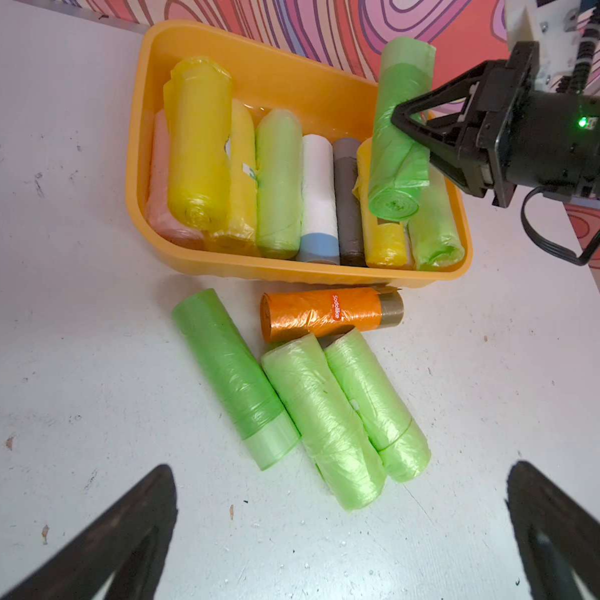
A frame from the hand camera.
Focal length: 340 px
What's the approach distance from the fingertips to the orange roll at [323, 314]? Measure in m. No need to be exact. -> 0.22
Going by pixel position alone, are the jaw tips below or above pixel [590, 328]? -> below
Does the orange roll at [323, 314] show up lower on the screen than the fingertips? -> no
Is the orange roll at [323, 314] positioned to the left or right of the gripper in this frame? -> left
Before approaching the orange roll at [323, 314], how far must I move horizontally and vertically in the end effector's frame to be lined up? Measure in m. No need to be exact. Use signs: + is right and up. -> (-0.01, -0.07)
